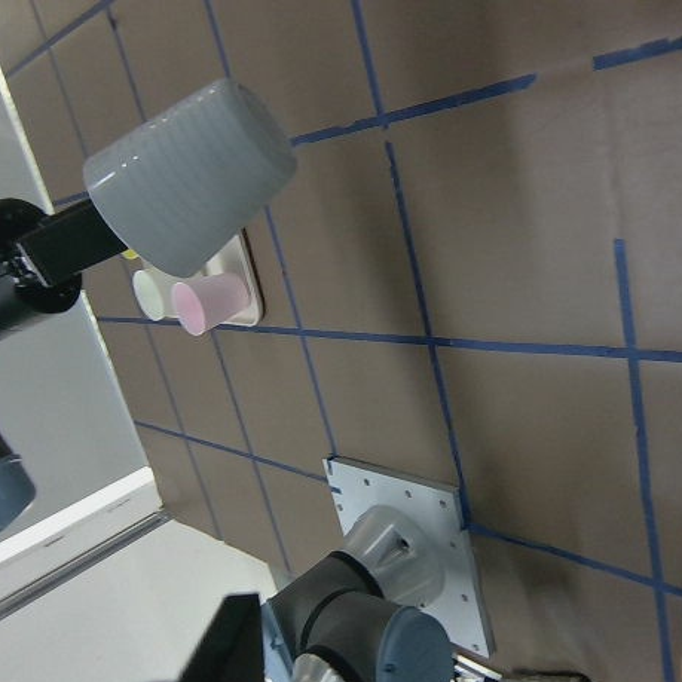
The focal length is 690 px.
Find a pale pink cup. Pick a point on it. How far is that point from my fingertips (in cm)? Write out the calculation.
Where the fingertips would meet: at (468, 605), depth ~ 16.0 cm
Pale pink cup: at (208, 300), depth ~ 92.4 cm
Forward = object depth - fingertip depth = 92.4 - 16.0 = 76.4 cm
Right of the fingertips ~ -29.1 cm
Down from the fingertips ~ -13.2 cm
Total distance = sqrt(forward**2 + right**2 + down**2) = sqrt(76.4**2 + (-29.1)**2 + (-13.2)**2) = 82.8 cm
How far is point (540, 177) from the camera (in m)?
0.596
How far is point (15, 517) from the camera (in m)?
0.479
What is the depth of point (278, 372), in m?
1.017
